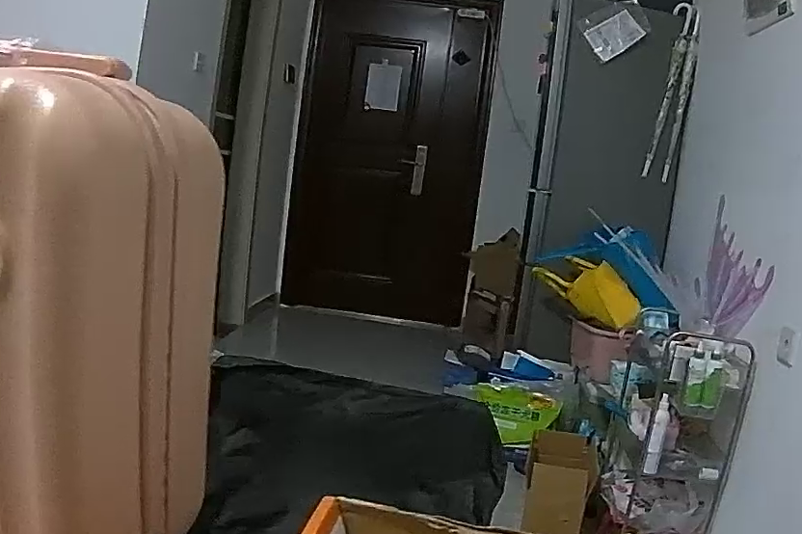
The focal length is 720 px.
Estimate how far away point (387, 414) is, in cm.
104.1
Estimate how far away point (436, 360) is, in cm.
381.4
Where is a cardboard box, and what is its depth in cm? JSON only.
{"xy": [563, 460], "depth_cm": 191.3}
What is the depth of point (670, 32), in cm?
244.4
